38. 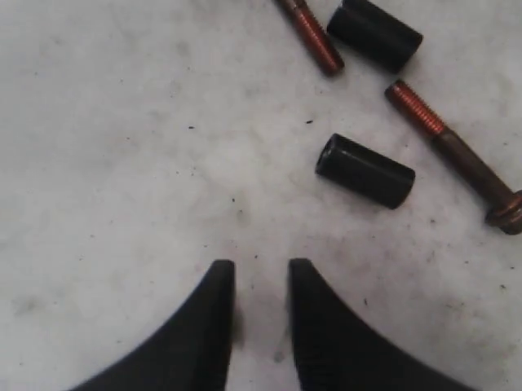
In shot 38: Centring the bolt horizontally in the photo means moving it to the left.
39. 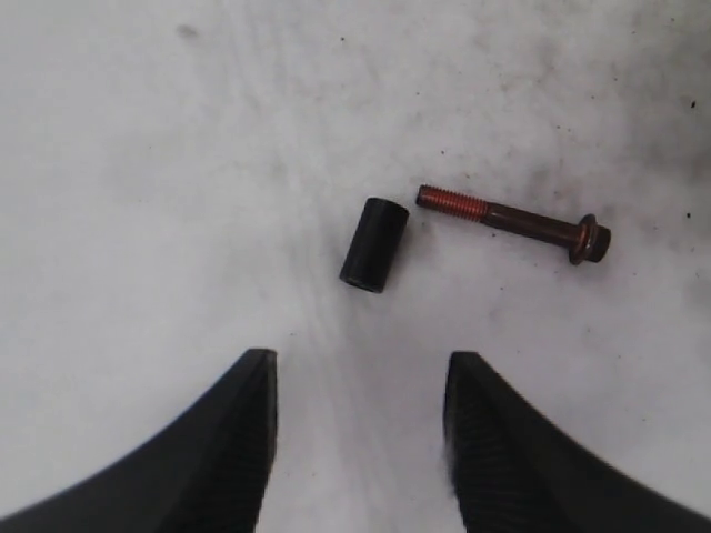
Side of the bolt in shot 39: right.
